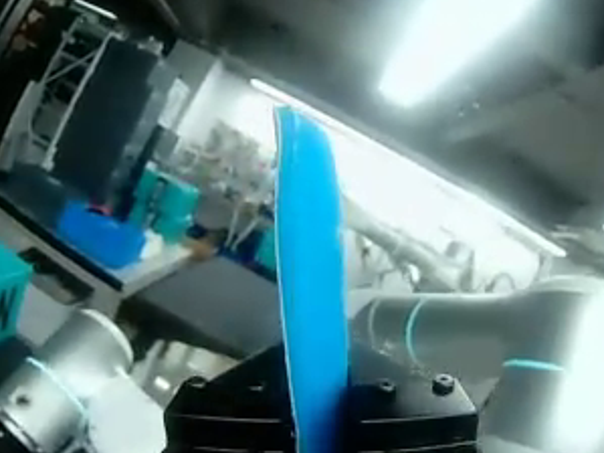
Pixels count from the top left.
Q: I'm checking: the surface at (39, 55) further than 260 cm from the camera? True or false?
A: True.
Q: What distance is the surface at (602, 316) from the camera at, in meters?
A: Approximately 0.284 m.
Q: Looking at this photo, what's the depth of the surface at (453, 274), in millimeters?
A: Approximately 1332 mm.
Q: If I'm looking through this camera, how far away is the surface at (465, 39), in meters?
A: Approximately 2.419 m.
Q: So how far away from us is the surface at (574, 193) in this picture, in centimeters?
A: Approximately 474.2 cm.
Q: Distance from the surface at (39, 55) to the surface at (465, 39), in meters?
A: Approximately 4.271 m.
